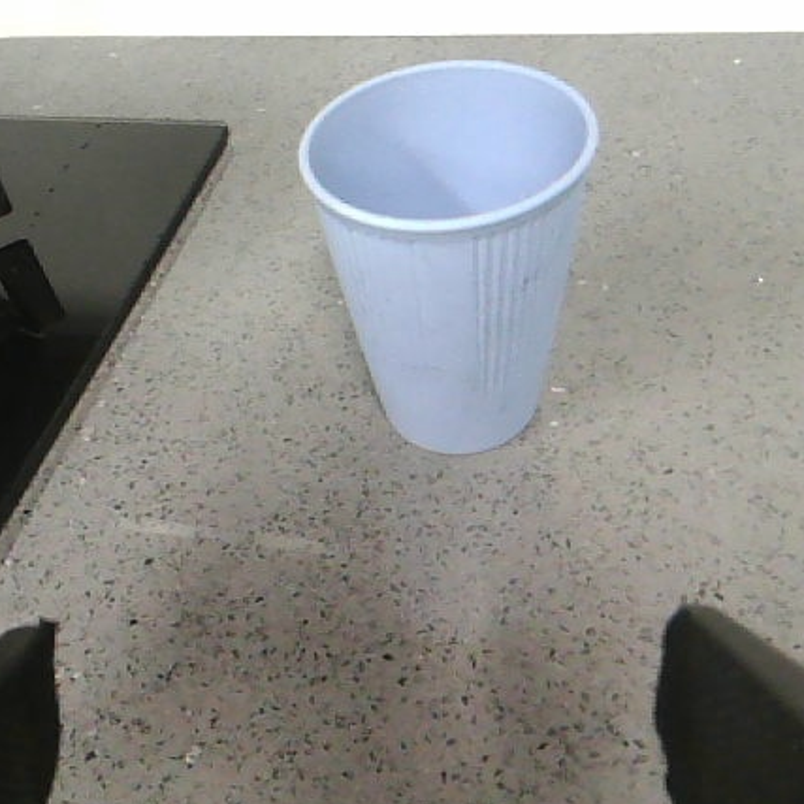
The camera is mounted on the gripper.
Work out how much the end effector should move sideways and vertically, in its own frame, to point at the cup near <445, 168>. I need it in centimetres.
Go 2.9 centimetres to the right and 4.6 centimetres up.
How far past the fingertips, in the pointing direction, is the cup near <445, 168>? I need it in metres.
Still 0.212 metres.
